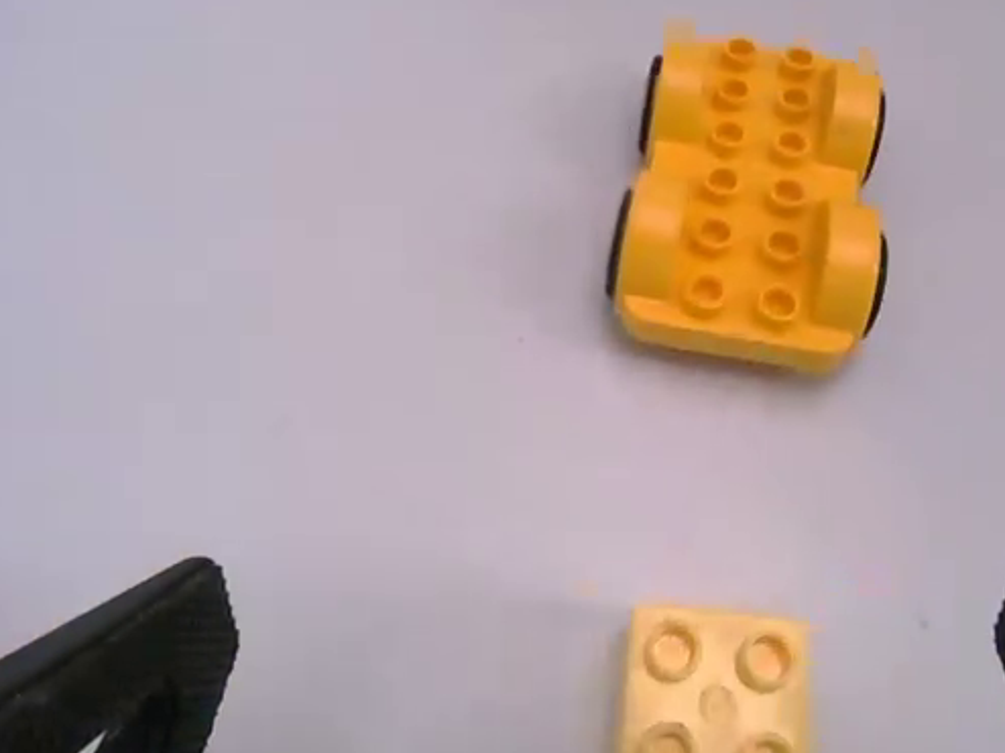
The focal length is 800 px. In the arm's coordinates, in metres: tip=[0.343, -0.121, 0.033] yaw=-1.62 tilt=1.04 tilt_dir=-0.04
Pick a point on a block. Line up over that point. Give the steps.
Block: at (717, 701)
Spot straight below the gripper: (628, 673)
Error right in the picture ≈ 0.015 m
Error up in the picture ≈ -0.004 m
Picture right, in the arm's axes = (cos(yaw), sin(yaw)) = (cos(-1.62), sin(-1.62)) = (-0.049, -0.999)
Picture up, in the arm's axes = (-sin(yaw), cos(yaw)) = (0.999, -0.049)
Move = error right · picture right + error up · picture up = 0.015 · (-0.049, -0.999) + (-0.004) · (0.999, -0.049) = (-0.005, -0.015) m
New position = tip + move = (0.343, -0.121) + (-0.005, -0.015) = (0.338, -0.136) m
Length of the move = √((-0.005)² + (-0.015)²) = 0.016 m
Lined up to begin with (within 0.02 m)? 0.016 < 0.02, so yes
